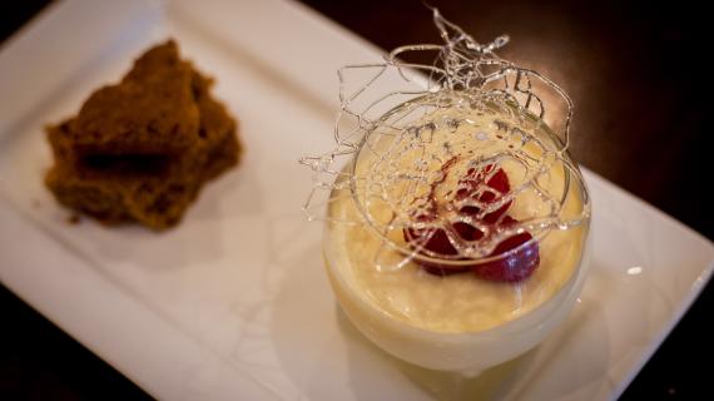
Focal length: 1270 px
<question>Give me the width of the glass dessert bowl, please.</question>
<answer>Approx. 90 mm</answer>
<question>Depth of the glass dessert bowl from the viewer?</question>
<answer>Approx. 391 mm</answer>
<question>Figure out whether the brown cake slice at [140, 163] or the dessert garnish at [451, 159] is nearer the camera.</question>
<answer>The dessert garnish</answer>
